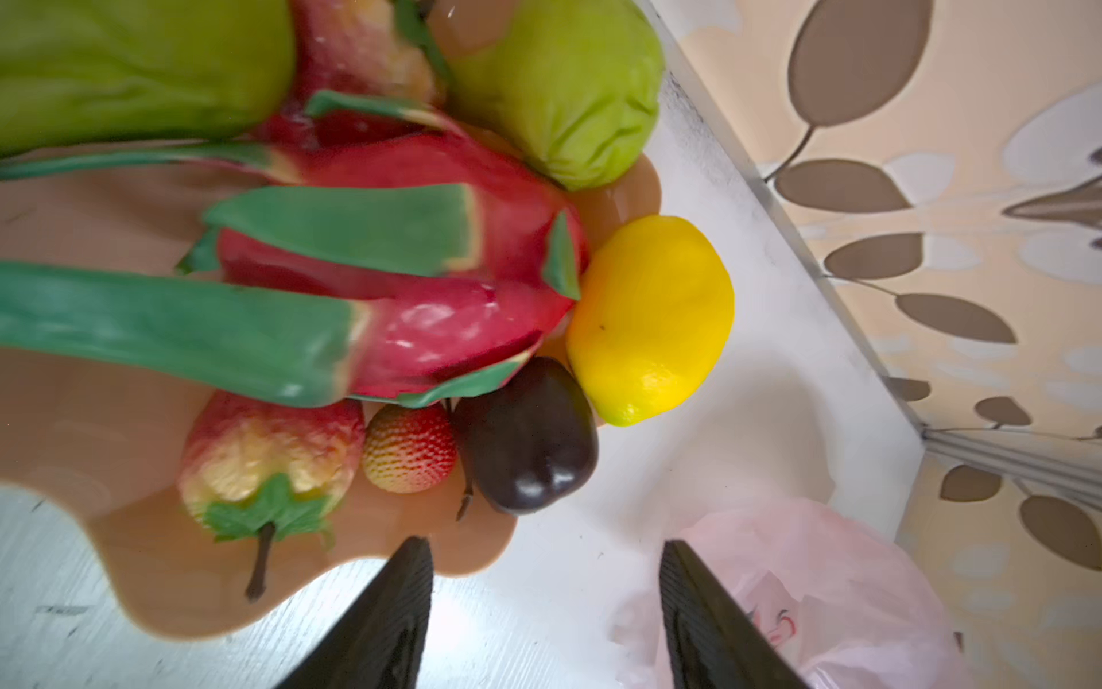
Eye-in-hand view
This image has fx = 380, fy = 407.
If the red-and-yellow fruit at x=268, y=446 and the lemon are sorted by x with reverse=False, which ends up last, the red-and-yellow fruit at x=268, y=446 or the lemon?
the lemon
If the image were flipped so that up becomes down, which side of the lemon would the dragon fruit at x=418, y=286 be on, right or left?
left
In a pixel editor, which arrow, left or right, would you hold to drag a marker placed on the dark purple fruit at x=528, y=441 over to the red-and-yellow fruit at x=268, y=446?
left
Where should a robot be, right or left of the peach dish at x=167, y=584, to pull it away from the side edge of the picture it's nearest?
right
